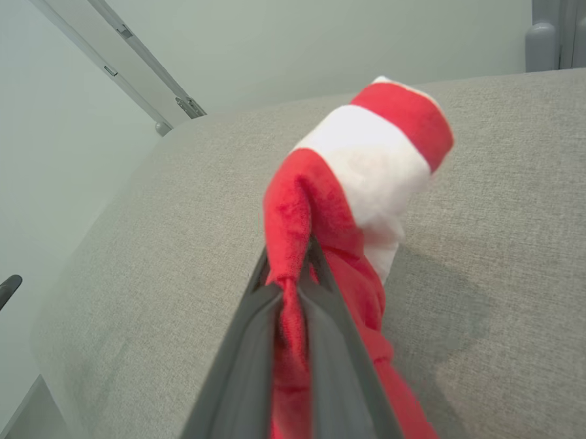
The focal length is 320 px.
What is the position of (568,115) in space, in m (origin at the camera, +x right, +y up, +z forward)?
(0.194, 0.074, 0.226)

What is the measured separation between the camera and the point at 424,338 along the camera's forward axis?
0.186m

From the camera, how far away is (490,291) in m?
0.183

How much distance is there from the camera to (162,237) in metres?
0.390

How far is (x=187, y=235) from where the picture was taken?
36.1cm

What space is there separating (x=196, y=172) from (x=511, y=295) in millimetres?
377

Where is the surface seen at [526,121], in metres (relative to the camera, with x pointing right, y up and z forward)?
(0.172, 0.072, 0.239)

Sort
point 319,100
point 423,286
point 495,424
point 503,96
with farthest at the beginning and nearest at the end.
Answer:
point 319,100, point 503,96, point 423,286, point 495,424

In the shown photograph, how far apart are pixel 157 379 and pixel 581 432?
0.941 feet

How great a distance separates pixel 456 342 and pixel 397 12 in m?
0.538

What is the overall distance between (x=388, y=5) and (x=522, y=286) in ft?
1.689

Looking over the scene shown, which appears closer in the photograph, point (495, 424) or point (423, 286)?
point (495, 424)

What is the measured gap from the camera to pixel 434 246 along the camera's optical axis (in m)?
0.212

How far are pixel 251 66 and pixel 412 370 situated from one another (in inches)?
30.02

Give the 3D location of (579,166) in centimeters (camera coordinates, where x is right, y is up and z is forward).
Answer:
(17.6, 3.3, 19.9)

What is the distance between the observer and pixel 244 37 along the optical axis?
701mm

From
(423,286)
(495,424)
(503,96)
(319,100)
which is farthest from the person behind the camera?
(319,100)

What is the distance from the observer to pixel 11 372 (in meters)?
0.666

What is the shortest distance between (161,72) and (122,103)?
150 mm

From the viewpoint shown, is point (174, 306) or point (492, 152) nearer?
point (492, 152)

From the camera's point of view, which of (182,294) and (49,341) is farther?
(49,341)

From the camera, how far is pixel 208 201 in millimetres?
379

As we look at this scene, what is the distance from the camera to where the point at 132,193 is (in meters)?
0.524
